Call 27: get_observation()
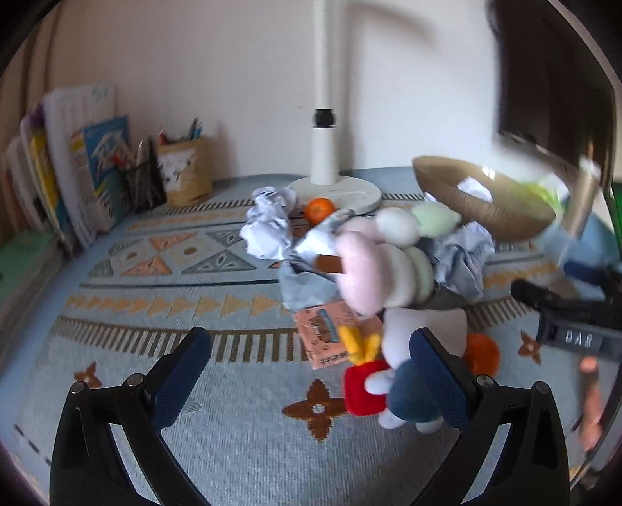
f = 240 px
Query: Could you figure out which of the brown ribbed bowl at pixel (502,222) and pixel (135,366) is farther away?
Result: the brown ribbed bowl at pixel (502,222)
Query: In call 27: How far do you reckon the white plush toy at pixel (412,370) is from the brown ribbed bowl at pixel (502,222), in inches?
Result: 9.1 inches
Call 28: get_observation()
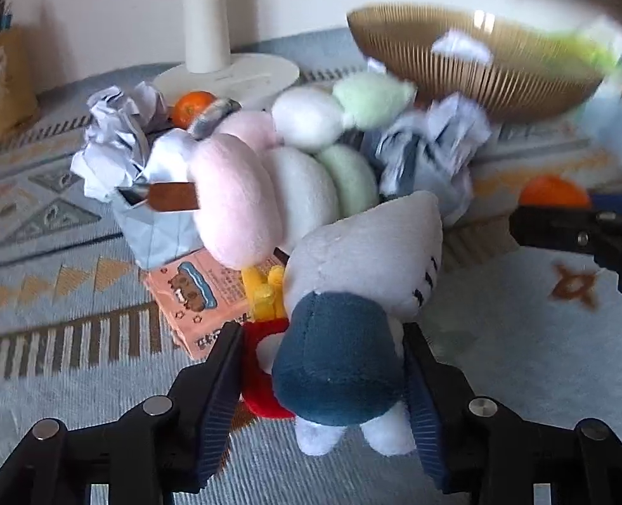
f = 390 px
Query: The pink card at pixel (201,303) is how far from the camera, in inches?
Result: 5.8 inches
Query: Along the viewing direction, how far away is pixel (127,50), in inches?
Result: 14.6 inches
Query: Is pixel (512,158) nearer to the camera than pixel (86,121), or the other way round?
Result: pixel (512,158)
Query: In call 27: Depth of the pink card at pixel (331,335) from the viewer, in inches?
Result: 5.7 inches
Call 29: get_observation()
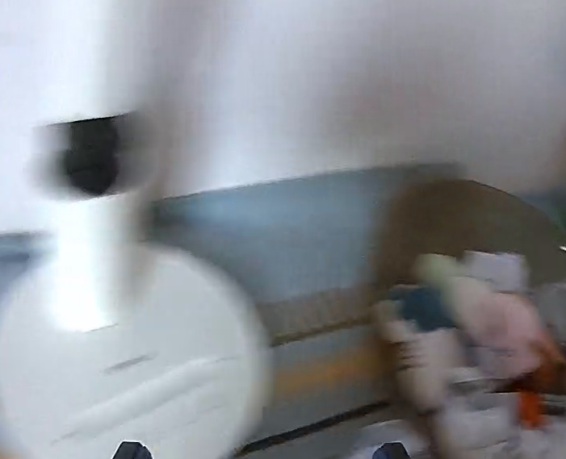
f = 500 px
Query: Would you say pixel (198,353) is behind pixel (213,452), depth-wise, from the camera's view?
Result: yes
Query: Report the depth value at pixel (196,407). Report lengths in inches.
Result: 9.4 inches
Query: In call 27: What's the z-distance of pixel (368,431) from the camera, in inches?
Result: 4.2 inches
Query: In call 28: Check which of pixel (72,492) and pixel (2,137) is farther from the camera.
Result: pixel (2,137)
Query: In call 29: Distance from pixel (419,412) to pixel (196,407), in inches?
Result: 4.8 inches
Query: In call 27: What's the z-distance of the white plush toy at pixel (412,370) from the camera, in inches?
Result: 3.9 inches
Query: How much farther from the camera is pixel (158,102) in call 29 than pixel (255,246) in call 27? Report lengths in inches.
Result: 1.7 inches
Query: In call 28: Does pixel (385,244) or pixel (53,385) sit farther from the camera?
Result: pixel (53,385)
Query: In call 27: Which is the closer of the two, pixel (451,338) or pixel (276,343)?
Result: pixel (451,338)
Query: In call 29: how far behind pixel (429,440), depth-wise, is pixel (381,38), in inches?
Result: 2.1 inches
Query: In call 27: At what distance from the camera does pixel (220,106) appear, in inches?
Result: 14.0 inches
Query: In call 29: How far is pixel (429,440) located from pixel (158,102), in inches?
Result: 9.4 inches
